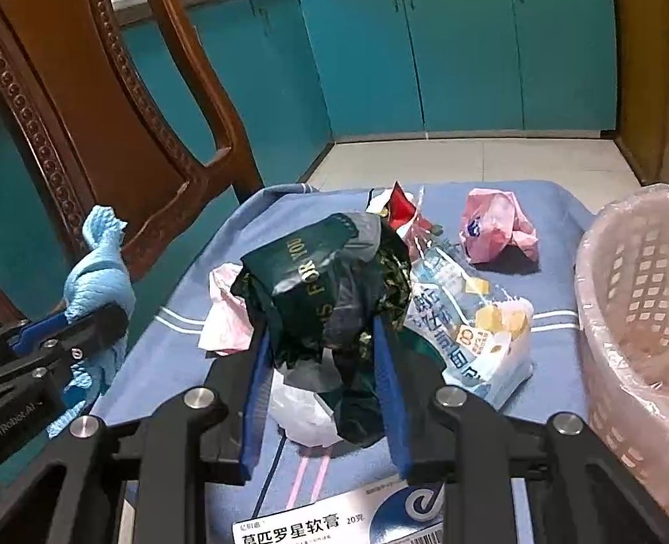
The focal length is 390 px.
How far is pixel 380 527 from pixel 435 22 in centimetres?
150.9

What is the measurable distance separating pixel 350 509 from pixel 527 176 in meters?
1.285

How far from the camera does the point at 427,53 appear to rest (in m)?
1.301

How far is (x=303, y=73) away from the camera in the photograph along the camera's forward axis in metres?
1.384

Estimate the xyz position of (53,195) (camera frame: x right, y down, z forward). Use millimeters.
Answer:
(-248, -60, 277)

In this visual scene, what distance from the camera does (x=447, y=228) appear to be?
0.402 meters

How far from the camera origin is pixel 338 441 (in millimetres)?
252

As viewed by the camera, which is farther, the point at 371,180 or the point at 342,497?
the point at 371,180

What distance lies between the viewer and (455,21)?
1176 millimetres

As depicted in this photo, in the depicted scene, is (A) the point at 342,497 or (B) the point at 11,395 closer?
(B) the point at 11,395

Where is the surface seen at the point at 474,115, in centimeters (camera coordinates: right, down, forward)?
(56.7, -61.1, 140.9)

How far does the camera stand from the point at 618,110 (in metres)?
1.163

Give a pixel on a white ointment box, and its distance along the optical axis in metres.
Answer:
(338, 538), 0.180 metres

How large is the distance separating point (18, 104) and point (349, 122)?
4.952ft

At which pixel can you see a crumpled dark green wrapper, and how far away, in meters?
(325, 282), 0.111 meters

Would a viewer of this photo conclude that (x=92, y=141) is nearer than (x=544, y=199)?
Yes

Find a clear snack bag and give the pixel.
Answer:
[479,328]

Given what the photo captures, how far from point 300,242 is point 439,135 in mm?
1570

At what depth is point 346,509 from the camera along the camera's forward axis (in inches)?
7.63

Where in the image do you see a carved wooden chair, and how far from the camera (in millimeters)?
[33, 79], 246 millimeters

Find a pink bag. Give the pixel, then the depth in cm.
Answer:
(497, 226), 31.1 cm

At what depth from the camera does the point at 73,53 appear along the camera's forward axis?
0.281 meters
